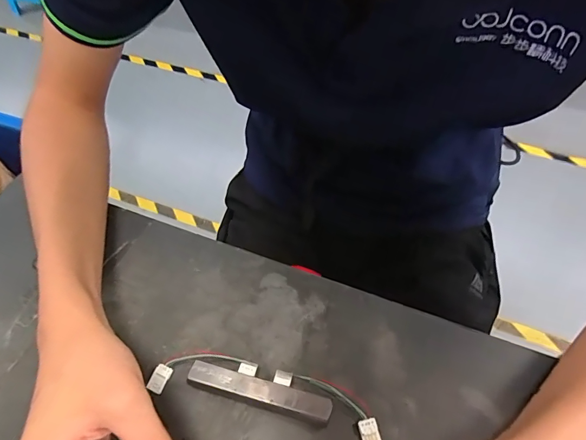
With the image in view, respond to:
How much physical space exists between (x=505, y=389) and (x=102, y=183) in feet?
1.194

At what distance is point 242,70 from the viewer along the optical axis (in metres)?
0.381

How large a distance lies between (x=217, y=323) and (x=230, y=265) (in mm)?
51

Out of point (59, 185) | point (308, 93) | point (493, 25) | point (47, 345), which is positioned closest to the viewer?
point (47, 345)

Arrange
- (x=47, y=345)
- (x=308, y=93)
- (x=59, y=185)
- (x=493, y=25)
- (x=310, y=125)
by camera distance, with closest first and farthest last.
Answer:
(x=47, y=345)
(x=493, y=25)
(x=59, y=185)
(x=308, y=93)
(x=310, y=125)

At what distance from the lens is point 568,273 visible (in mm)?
578

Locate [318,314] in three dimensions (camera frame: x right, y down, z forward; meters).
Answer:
(0.020, 0.072, 0.305)

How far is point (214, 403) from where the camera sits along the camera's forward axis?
27.1 cm

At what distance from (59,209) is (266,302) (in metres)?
0.171

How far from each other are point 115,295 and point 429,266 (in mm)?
343

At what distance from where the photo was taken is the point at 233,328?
11.73 inches

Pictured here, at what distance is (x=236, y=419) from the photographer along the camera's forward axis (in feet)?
0.868

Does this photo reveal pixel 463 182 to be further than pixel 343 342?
Yes

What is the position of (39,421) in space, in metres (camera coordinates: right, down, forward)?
(-0.129, 0.103, 0.202)

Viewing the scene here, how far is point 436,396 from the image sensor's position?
0.880 feet

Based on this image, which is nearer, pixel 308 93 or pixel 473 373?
pixel 473 373

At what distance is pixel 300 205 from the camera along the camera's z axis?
490mm

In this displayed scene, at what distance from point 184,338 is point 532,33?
319 millimetres

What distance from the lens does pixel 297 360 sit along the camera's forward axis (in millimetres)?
285

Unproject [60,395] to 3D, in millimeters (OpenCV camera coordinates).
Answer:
(-122, 92, 209)

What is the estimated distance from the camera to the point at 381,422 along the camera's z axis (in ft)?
0.849

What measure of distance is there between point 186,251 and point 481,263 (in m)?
0.359

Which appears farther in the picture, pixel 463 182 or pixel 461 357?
pixel 463 182
